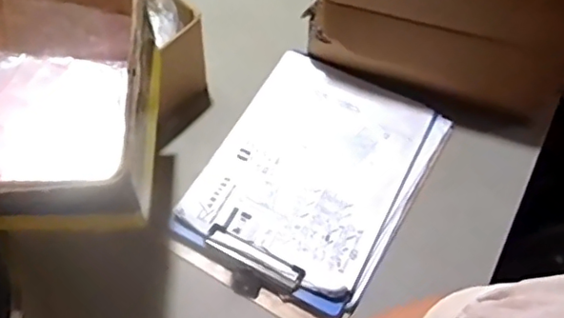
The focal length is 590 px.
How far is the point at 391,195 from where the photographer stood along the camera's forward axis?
68.6 centimetres

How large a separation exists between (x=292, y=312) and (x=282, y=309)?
1.0cm

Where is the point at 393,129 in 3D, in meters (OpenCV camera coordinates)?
(0.139, -0.036, 0.735)

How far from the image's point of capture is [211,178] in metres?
0.682

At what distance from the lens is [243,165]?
0.699 m

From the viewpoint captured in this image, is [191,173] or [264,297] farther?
[191,173]

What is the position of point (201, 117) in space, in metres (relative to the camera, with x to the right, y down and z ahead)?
(-0.105, -0.054, 0.760)

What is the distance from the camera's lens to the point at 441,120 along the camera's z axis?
0.740 meters

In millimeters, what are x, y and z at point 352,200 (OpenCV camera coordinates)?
(82, 48, 678)

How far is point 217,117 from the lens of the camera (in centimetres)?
74.6

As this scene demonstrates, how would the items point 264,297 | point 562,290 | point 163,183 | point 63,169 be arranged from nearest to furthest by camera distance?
point 562,290, point 63,169, point 264,297, point 163,183

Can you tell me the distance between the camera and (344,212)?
67.0 centimetres

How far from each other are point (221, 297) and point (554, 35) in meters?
0.470

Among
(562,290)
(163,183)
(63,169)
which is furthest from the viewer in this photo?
(163,183)

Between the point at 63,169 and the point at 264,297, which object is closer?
the point at 63,169

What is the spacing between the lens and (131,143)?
0.487 meters

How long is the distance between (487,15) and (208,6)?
1.278 feet

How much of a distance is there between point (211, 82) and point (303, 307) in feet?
1.091

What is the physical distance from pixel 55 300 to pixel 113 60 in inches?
10.13

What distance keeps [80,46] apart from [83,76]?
0.031 metres

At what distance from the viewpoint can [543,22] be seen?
2.170 ft

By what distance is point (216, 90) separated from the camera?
77.3 cm

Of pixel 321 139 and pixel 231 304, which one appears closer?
pixel 231 304
